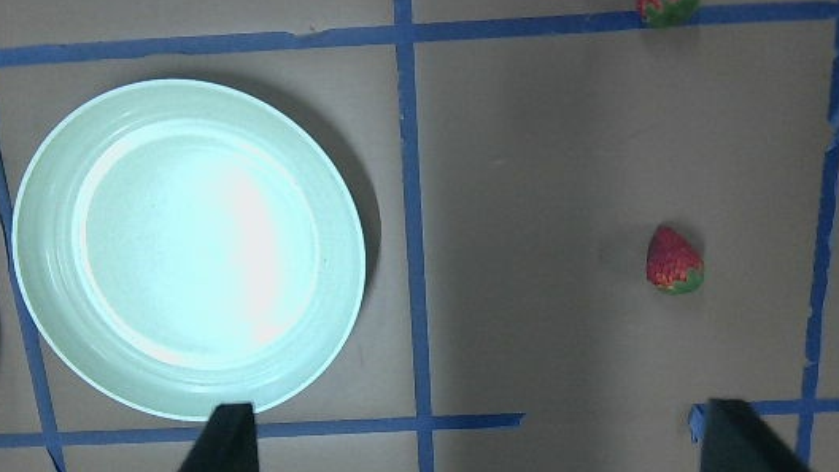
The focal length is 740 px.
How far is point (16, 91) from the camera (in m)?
0.415
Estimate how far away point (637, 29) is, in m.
0.403
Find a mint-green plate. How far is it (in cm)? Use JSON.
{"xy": [191, 247], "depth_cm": 43.4}
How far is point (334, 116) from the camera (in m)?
0.417
